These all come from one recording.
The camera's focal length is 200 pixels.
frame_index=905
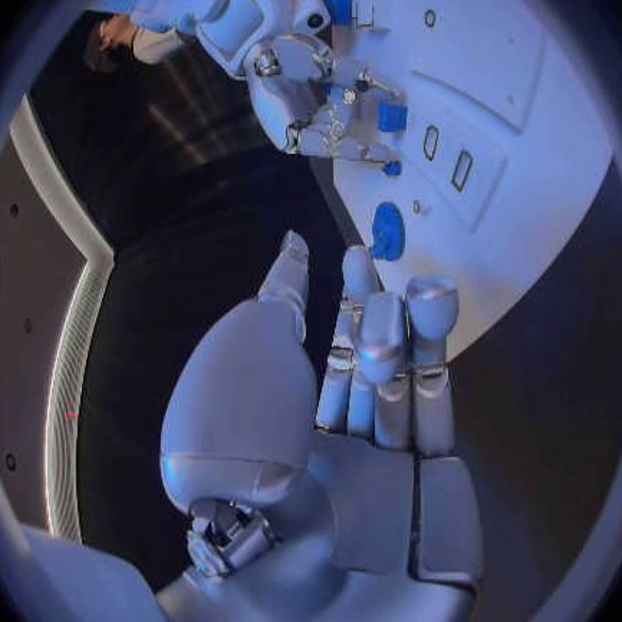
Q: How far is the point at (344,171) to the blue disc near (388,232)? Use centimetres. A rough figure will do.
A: Best guess: 17 centimetres.
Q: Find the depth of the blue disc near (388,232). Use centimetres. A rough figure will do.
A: 22 centimetres from the camera.
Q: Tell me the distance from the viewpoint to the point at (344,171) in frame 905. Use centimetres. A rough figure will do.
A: Roughly 33 centimetres.
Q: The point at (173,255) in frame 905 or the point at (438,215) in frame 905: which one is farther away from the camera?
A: That would be the point at (173,255) in frame 905.
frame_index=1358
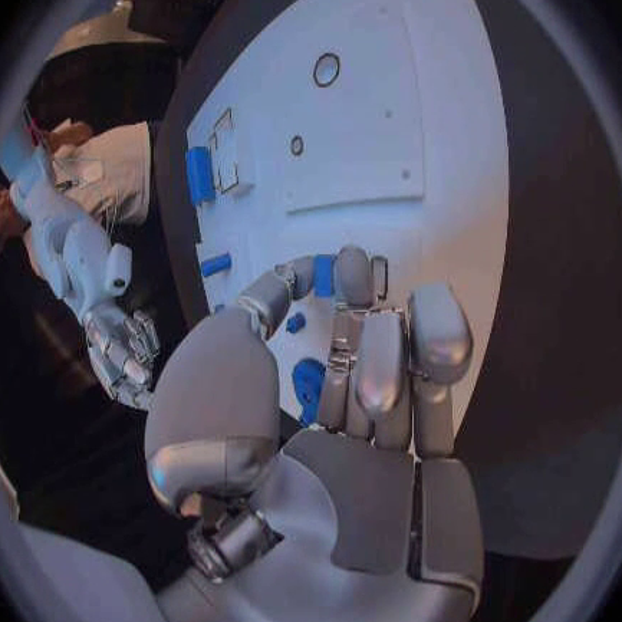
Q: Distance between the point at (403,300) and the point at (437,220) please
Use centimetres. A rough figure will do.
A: I get 5 centimetres.
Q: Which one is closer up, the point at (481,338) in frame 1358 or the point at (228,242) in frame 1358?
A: Going with the point at (481,338) in frame 1358.
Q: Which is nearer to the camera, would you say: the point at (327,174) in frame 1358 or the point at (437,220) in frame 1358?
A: The point at (437,220) in frame 1358 is the nearer one.
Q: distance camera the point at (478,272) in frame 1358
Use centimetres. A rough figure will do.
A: 9 centimetres from the camera.
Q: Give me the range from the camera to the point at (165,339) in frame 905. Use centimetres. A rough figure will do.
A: Roughly 78 centimetres.
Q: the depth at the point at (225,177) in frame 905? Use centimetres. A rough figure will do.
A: It's roughly 114 centimetres from the lens.
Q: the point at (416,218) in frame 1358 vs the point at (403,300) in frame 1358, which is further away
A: The point at (403,300) in frame 1358 is further.
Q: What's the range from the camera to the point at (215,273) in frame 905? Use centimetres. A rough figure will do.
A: It's roughly 88 centimetres from the lens.
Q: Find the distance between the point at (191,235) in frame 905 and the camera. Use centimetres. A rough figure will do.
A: Roughly 101 centimetres.
